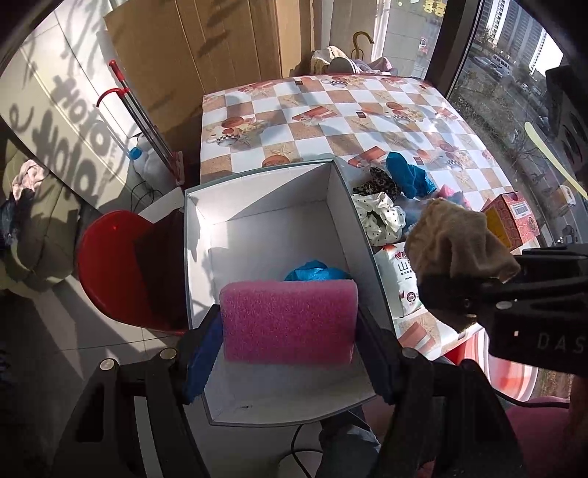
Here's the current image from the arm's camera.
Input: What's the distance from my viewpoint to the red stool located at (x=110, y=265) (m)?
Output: approx. 0.440m
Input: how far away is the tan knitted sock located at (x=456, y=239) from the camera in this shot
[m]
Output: approx. 0.090m
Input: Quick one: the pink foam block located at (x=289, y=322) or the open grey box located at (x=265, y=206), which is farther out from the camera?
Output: the open grey box
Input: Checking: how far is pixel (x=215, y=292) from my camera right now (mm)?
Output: approx. 315mm
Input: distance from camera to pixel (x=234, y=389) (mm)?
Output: approx. 264mm
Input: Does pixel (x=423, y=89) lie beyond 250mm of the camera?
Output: yes
